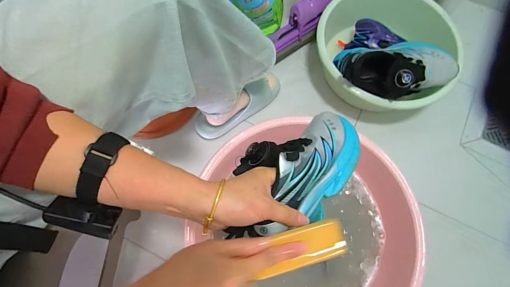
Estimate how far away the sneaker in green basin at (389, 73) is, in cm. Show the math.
Edges: (343, 77), (457, 62)
Real size ~ 27.9 cm
Size in the image = sqrt((457 - 343)**2 + (77 - 62)**2) = 115 px
Focal length ~ 280 px
Distance from the camera = focal length * real size / size in the image = 280 * 27.9 / 115 = 67.9 cm
